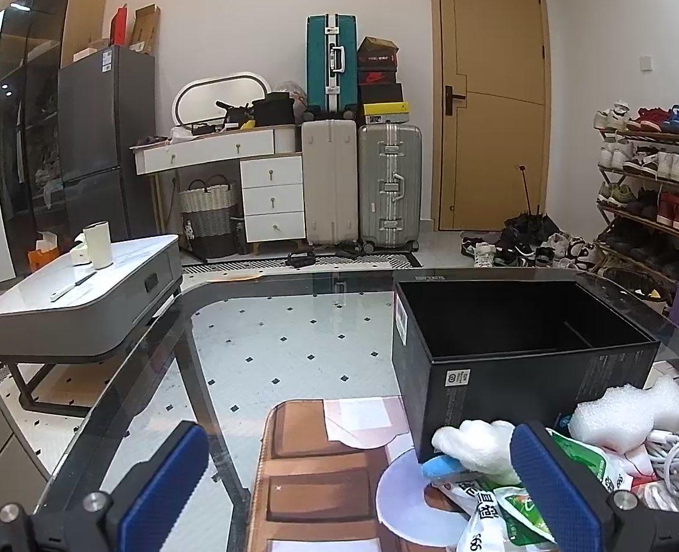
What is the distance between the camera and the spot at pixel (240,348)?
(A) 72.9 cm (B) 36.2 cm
B
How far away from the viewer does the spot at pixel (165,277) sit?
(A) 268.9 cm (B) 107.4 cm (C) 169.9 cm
B
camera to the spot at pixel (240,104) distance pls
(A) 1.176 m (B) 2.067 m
B
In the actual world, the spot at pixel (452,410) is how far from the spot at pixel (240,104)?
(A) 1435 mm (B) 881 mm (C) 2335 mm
C
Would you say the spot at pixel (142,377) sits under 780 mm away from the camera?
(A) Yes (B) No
A
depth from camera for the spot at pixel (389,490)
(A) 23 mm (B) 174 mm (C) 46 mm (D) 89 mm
B
